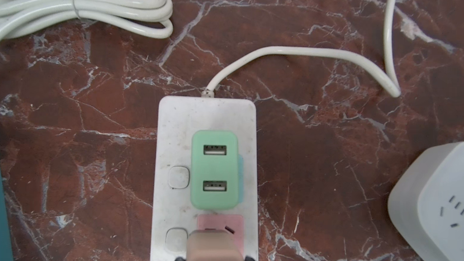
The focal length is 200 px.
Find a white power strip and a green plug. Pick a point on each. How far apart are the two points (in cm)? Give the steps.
White power strip: pixel (187, 114), depth ~ 15.8 cm
Green plug: pixel (214, 191), depth ~ 10.6 cm
Difference across the image ~ 5.1 cm
Depth difference = 15.8 - 10.6 = 5.2 cm
Total distance = sqrt(difference across the image**2 + depth difference**2) = sqrt(5.1**2 + 5.2**2) = 7.3 cm
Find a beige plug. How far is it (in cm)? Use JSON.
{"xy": [214, 259], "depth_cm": 8.1}
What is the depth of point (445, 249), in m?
0.157
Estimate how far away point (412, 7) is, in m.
0.229
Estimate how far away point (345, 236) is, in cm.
18.3
